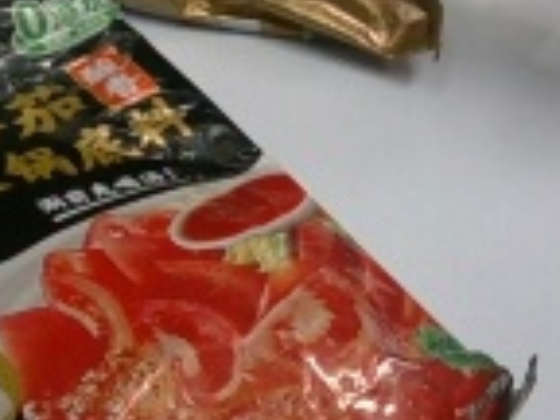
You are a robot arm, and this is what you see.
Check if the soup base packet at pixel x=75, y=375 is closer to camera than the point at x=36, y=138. yes
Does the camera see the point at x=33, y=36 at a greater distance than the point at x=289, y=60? no
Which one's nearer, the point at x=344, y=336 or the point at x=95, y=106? the point at x=344, y=336
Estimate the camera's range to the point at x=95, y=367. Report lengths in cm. 15.6cm
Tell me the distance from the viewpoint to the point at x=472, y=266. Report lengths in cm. 26.9cm
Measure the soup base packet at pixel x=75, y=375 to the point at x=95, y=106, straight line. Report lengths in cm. 11.2cm
